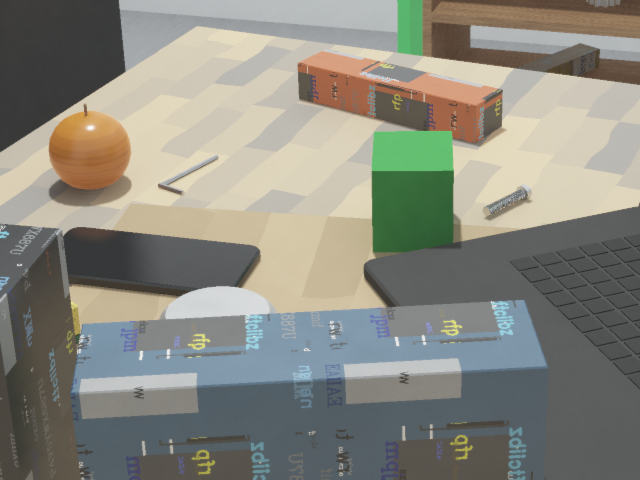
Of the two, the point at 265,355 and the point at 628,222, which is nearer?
the point at 265,355

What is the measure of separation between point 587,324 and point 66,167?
0.461 metres

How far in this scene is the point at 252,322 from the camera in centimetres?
77.0

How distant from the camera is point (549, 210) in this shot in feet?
4.033

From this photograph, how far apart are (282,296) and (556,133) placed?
369 millimetres

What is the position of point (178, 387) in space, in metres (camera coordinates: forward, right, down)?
(0.719, -0.066, 0.069)

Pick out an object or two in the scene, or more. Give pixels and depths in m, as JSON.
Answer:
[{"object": "phone", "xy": [155, 261], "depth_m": 1.154}, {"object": "bolt", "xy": [508, 200], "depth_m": 1.229}]

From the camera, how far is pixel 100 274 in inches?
44.81

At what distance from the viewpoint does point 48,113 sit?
5.280 feet

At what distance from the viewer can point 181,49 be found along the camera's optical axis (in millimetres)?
1588

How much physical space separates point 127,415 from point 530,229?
1.712 feet

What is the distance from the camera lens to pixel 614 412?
3.113ft

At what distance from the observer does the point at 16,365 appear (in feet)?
2.601

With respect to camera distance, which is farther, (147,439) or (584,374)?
(584,374)

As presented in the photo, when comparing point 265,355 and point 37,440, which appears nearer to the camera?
point 265,355

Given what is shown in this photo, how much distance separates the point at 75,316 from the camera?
3.466 feet

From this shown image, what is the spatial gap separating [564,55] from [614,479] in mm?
2018

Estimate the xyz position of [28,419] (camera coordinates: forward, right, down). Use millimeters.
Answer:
(814, -154, 95)
